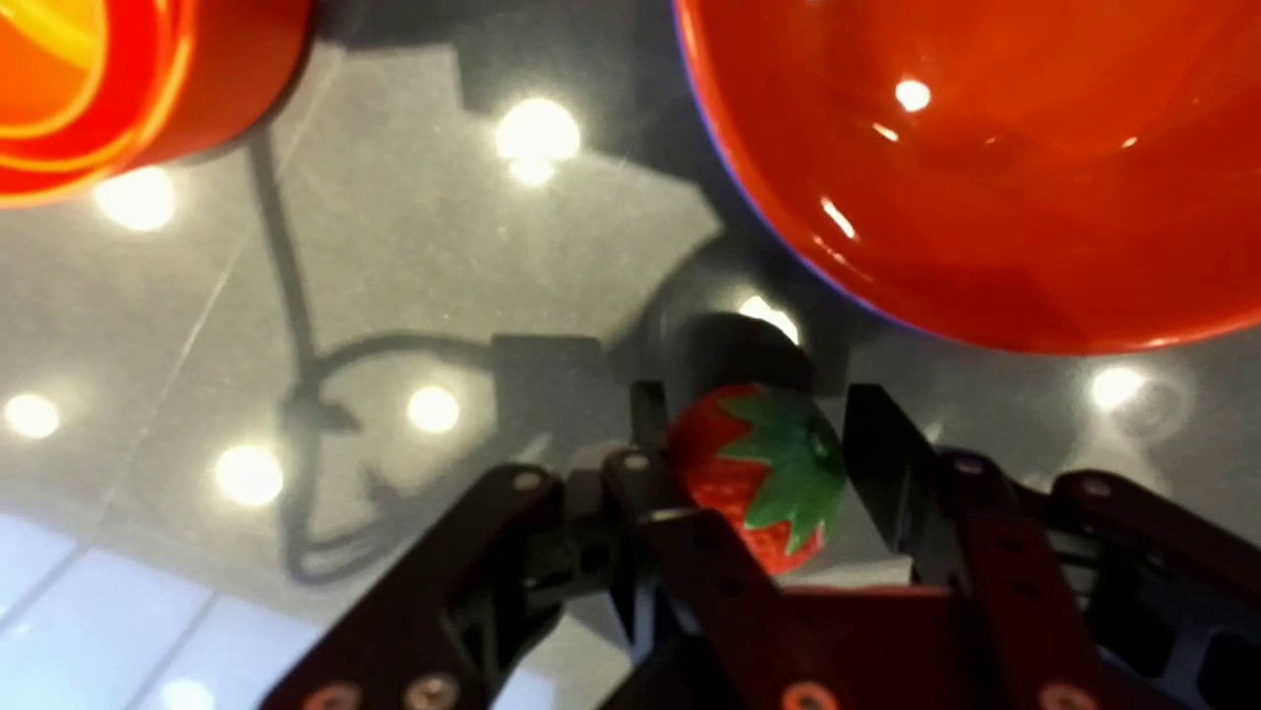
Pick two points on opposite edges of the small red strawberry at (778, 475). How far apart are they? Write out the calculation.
Actual span: about 4.0 cm
Endpoints: (701, 398), (832, 529)
Span in pixels = sqrt((832 - 701)^2 + (529 - 398)^2) = 185 px
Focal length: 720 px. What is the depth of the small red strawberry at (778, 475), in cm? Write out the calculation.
Depth = focal length * actual span / span in pixels = 720 * 4.0 / 185 = 15.6 cm
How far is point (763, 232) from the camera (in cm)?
17.2
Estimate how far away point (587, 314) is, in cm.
18.3
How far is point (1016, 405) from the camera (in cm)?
18.7
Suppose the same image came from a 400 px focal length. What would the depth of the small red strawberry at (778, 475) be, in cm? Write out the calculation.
Depth = focal length * actual span / span in pixels = 400 * 4.0 / 185 = 8.6 cm
